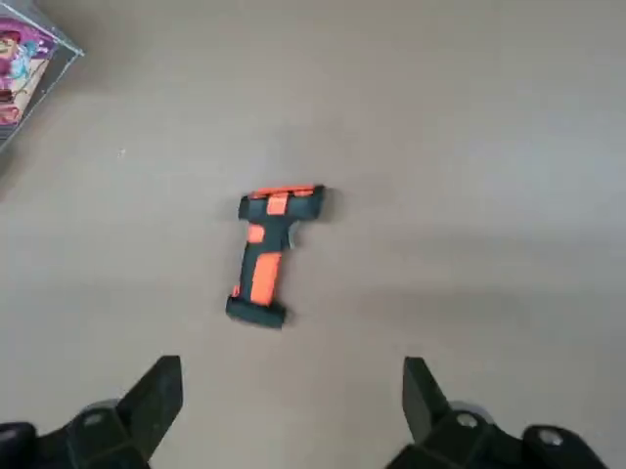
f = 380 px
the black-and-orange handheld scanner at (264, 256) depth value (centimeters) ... 49.9
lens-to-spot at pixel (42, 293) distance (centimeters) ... 54.7
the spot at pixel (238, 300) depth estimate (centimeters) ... 51.2
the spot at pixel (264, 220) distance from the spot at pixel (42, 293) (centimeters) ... 35.1
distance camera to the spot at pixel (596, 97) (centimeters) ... 47.1
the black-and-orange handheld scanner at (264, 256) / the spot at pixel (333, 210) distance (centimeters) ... 10.9
